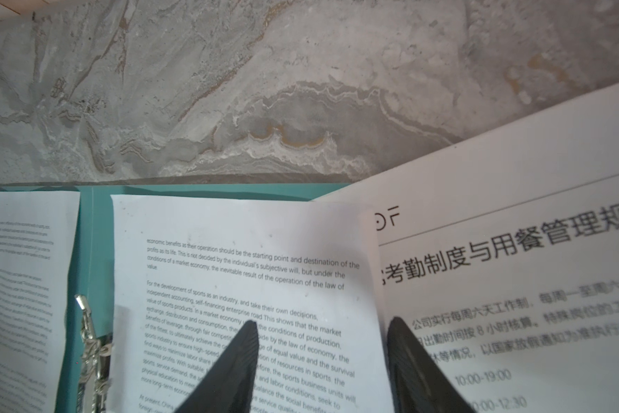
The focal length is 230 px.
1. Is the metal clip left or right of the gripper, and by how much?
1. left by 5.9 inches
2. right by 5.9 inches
1
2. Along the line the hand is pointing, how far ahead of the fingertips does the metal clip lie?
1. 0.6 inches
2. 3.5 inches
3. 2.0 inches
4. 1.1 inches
4
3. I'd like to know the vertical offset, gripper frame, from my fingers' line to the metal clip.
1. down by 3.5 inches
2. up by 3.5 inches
1
